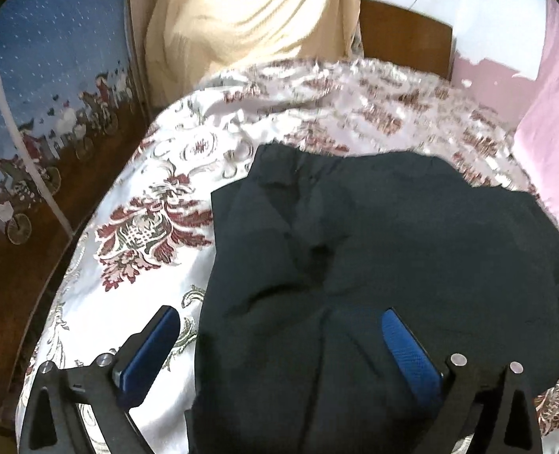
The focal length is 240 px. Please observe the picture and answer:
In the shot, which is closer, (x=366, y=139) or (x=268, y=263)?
(x=268, y=263)

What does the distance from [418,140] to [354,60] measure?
3.498 feet

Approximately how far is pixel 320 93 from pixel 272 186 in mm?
502

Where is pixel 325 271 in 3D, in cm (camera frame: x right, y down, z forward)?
(3.3, 3.1, 16.8)

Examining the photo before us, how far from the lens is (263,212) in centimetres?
18.2

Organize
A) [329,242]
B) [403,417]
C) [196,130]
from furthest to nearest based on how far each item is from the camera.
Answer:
[196,130] → [329,242] → [403,417]

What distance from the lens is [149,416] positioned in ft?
0.38

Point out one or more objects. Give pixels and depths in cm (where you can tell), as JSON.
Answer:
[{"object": "dark garment", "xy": [384, 272], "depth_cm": 15.6}, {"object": "cream cloth", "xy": [245, 15]}, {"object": "brown wooden headboard", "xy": [403, 39]}, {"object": "floral bedspread", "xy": [159, 217], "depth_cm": 25.7}, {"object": "blue panel", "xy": [48, 63]}]

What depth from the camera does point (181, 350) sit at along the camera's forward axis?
0.16m

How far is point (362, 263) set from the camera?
165 millimetres

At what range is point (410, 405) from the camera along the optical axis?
0.10 m

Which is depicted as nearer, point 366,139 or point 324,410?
point 324,410

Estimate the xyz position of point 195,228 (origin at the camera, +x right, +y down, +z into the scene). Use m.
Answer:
(-0.090, 0.001, 0.252)

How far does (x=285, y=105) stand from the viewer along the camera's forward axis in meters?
0.53

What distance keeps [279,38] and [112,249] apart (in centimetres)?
119.4

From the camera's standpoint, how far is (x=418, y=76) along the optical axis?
1.14 metres

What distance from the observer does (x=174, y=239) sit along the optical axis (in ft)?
0.77

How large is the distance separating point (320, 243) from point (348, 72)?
1144mm
